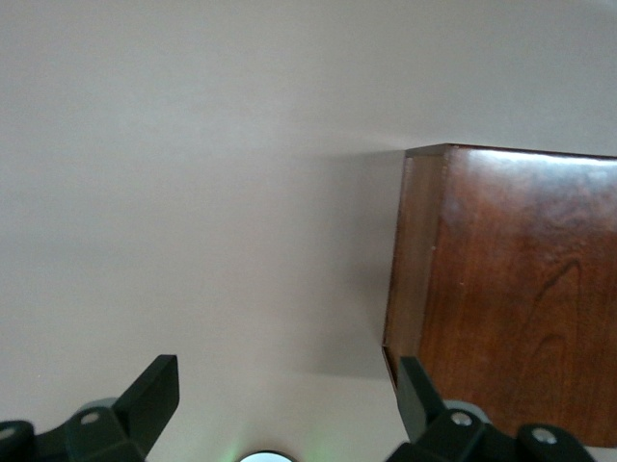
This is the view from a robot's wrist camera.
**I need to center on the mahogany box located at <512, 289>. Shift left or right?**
With the gripper as reference, the mahogany box located at <512, 289> sits to the right.

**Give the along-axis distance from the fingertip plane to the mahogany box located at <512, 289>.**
The along-axis distance from the fingertips to the mahogany box located at <512, 289> works out to 25.3 centimetres.

